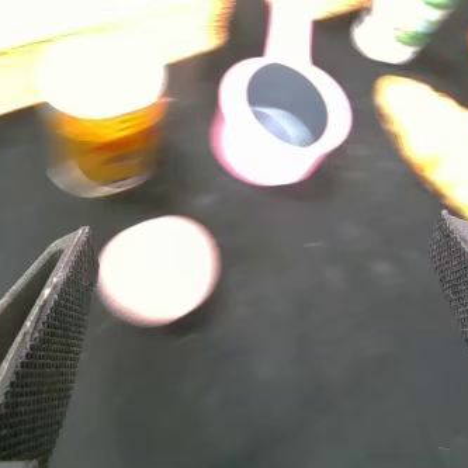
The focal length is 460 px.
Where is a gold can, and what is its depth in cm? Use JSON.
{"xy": [103, 79], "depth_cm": 26.2}
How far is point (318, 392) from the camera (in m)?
0.32
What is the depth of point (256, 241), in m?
0.35
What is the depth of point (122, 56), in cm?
27.1
